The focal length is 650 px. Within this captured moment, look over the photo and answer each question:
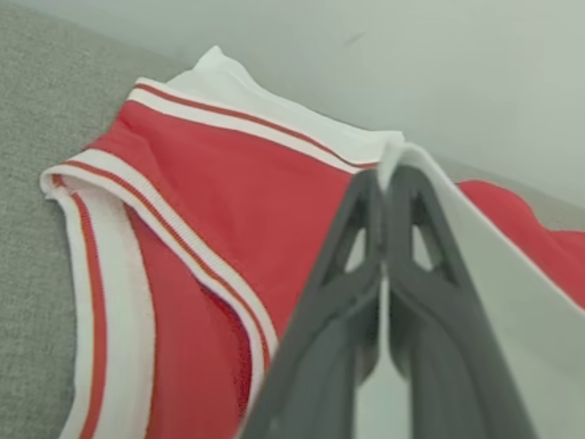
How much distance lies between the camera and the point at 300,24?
0.527 metres

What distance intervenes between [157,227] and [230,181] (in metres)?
0.043

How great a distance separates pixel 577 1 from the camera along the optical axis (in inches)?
21.44

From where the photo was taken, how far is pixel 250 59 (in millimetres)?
541

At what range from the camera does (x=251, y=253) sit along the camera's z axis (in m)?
0.251

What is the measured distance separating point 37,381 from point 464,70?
1.597 feet

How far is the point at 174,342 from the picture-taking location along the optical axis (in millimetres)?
211

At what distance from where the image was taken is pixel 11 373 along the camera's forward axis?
0.183m

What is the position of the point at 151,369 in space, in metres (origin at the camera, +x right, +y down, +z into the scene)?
(-0.041, 0.045, 0.202)

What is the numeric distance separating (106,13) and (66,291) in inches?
13.80

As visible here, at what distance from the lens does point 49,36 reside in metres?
0.338

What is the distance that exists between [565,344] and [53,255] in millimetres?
161

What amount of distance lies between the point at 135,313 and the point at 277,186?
0.090 metres

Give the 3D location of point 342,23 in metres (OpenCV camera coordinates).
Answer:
(0.042, -0.166, 0.531)

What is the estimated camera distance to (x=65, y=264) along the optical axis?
218 mm

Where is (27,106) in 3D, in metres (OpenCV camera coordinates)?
(-0.107, -0.046, 0.272)

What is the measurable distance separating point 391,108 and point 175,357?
1.411ft

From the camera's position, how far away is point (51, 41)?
33.1 centimetres
